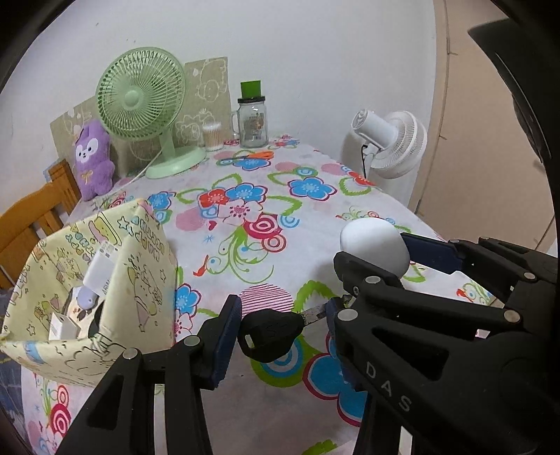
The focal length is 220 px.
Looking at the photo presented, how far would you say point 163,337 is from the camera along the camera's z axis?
145 millimetres

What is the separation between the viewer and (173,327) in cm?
17.7

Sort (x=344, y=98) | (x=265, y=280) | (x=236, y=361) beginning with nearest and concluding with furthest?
1. (x=236, y=361)
2. (x=265, y=280)
3. (x=344, y=98)

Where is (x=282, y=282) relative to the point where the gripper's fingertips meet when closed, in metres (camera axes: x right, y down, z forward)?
(0.001, 0.004, 0.091)

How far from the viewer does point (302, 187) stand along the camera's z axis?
363mm

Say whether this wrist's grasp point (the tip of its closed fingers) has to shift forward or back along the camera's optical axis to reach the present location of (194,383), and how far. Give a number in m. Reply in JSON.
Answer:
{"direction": "back", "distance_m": 0.078}

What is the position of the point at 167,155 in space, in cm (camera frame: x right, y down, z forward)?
(-29.3, -23.1, 46.4)

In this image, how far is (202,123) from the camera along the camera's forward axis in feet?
1.792

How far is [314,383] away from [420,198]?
4.407 ft

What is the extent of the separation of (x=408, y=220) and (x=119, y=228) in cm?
38.6

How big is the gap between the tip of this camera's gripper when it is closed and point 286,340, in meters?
0.029

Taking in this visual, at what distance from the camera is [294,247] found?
0.841 ft

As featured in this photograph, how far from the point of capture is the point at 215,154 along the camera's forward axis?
1.705 feet

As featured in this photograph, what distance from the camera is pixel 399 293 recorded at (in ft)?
0.227

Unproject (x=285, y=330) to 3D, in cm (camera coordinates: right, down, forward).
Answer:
(0.2, 4.5, 10.8)

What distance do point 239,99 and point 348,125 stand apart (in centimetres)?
49.6

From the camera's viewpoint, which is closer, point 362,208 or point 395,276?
point 395,276

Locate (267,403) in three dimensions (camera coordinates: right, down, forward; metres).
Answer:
(-0.011, 0.124, 0.134)

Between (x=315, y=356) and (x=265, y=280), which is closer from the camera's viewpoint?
(x=315, y=356)

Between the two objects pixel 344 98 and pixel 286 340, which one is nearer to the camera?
pixel 286 340

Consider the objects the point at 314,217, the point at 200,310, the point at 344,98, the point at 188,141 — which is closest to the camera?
the point at 200,310

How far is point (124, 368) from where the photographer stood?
0.051 m

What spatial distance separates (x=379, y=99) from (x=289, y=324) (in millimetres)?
984

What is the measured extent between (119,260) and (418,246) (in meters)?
0.203

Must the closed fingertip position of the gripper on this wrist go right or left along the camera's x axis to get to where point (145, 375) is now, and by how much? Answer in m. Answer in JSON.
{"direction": "left", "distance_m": 0.050}

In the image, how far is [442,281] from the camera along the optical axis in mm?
206

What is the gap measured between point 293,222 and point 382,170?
57.8cm
